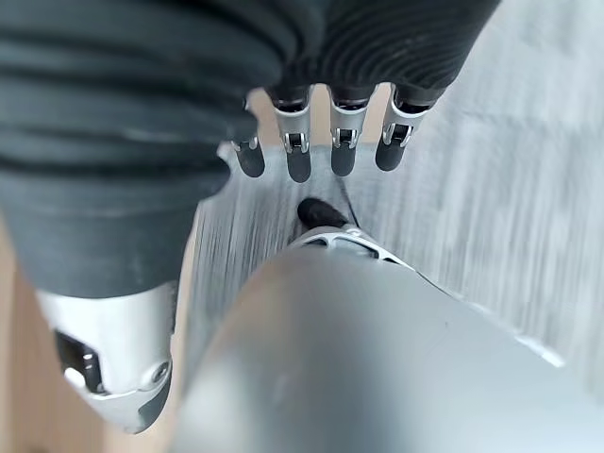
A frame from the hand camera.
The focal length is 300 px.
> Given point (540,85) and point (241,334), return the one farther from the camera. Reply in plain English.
Point (540,85) is farther.
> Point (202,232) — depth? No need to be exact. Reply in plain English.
65 cm, roughly.
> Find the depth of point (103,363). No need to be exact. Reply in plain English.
Maybe 7 cm.
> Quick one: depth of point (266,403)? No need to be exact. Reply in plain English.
Roughly 9 cm.
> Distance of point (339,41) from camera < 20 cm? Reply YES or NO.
YES.
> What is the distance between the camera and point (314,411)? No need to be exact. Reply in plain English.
9 cm, roughly.
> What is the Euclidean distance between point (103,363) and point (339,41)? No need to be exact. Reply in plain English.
Just about 9 cm.
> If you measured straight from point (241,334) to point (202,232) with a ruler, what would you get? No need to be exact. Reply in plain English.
Best guess: 56 cm.
